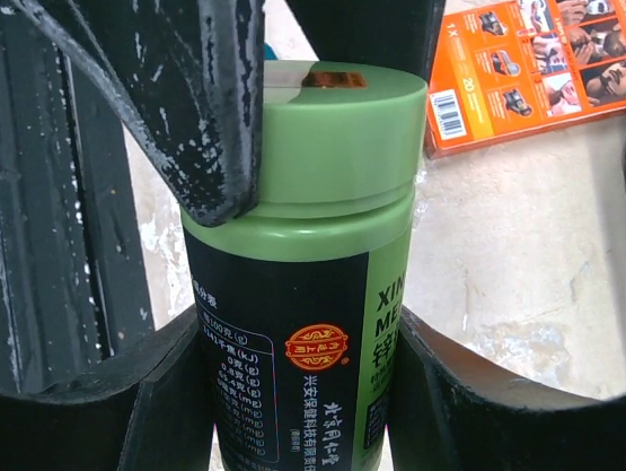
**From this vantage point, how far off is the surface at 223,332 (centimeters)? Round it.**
Roughly 9 cm.

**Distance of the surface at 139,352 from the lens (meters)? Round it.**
Roughly 0.09 m.

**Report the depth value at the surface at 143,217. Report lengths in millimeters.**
Roughly 336 mm.

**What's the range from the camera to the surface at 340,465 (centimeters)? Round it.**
Roughly 10 cm.

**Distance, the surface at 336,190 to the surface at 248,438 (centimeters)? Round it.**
Roughly 6 cm.

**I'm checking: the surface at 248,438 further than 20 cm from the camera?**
No.

